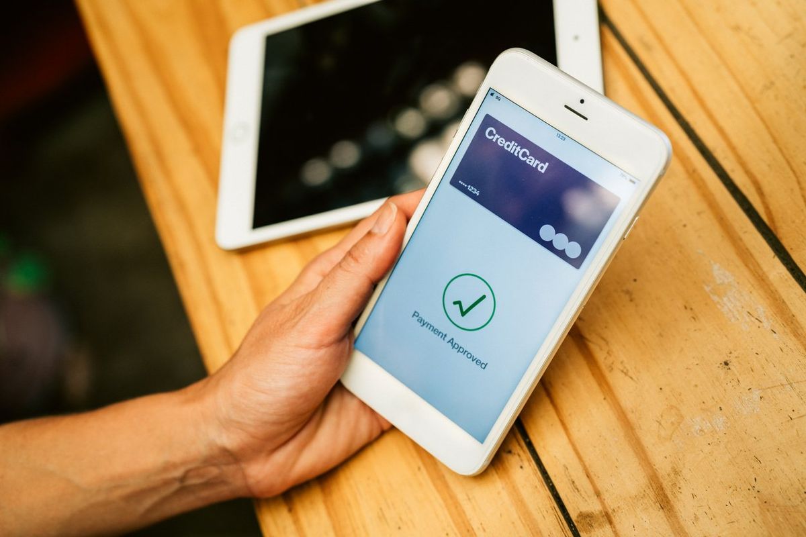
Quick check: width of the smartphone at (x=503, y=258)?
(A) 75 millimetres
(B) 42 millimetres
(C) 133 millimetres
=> A
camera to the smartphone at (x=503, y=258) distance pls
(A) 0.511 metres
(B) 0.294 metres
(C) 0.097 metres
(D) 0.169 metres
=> B
